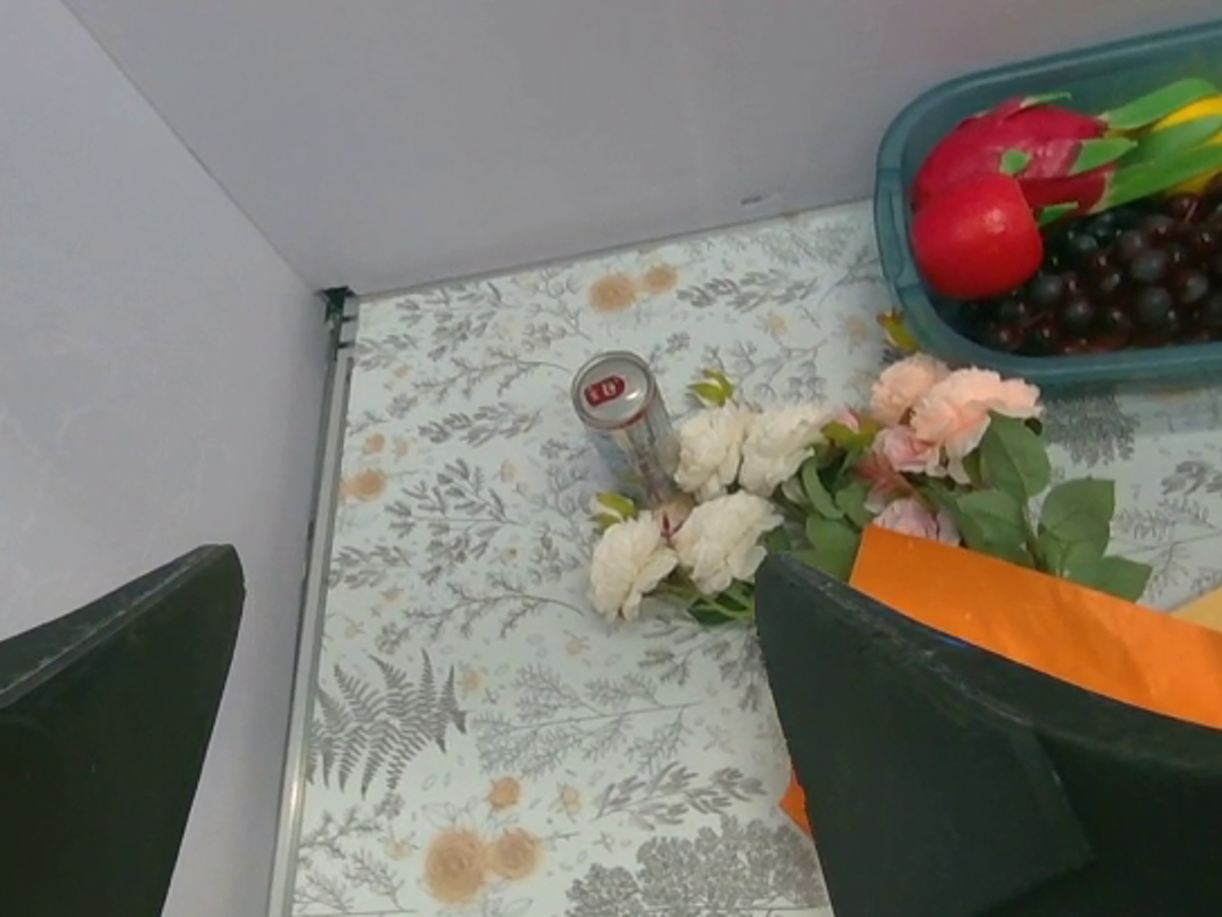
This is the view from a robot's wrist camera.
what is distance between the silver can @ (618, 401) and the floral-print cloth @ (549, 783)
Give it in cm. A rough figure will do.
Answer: Roughly 26 cm.
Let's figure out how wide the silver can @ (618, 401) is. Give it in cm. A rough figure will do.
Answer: It measures about 5 cm.
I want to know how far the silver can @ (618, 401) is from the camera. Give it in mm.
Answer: Around 533 mm.
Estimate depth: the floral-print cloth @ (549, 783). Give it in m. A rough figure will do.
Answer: Roughly 0.58 m.
